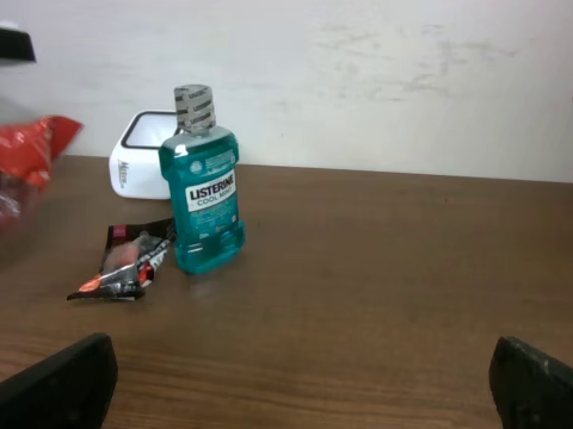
[INFO] the packet at (139, 243) side relative to gripper (left/right): Left
